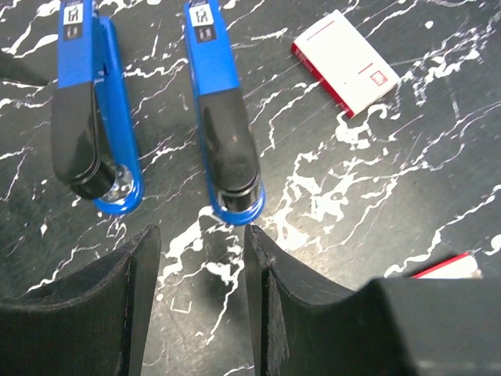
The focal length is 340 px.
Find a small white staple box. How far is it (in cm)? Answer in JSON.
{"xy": [338, 56], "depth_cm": 23.4}
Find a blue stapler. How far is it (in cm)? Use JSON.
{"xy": [94, 142], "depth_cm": 18.3}
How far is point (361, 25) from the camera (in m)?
0.248
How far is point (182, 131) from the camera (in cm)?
24.6
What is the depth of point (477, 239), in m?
0.217
